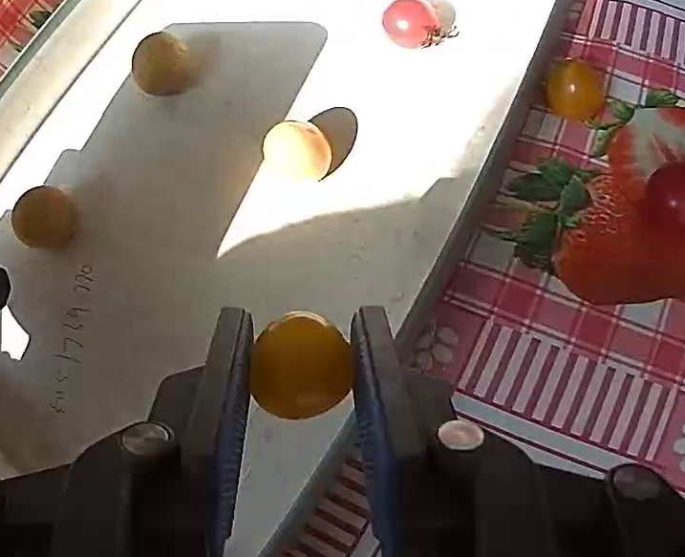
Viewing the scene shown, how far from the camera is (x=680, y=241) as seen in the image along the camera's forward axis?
0.562 feet

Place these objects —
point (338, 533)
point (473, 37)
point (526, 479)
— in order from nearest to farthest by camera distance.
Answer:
point (526, 479) → point (338, 533) → point (473, 37)

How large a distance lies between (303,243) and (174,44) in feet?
0.33

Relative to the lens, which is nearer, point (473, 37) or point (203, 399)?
point (203, 399)

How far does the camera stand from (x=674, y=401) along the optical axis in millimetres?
157

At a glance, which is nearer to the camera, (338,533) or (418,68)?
(338,533)

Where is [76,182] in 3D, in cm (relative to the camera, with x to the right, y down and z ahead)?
(-11.2, -3.8, 22.9)

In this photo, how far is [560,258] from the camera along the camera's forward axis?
0.591 feet

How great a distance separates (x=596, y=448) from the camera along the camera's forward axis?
0.16 meters

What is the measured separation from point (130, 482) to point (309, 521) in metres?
0.12

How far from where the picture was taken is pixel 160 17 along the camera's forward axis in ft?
0.84

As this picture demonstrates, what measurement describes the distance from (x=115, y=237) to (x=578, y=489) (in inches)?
7.51

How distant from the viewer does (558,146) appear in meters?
0.19

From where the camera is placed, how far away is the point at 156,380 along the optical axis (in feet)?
0.63

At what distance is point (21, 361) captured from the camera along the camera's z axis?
0.671ft

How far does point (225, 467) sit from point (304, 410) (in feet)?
0.11

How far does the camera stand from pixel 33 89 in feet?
0.78

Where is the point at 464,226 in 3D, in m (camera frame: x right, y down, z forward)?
(0.034, -0.014, 0.163)

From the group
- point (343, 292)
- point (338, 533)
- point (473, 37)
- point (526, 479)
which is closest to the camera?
point (526, 479)

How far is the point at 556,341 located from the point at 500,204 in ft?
0.16

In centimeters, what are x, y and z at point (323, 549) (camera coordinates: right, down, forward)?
(-0.4, 8.3, 16.7)

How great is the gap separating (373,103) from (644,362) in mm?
132

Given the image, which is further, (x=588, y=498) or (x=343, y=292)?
(x=343, y=292)
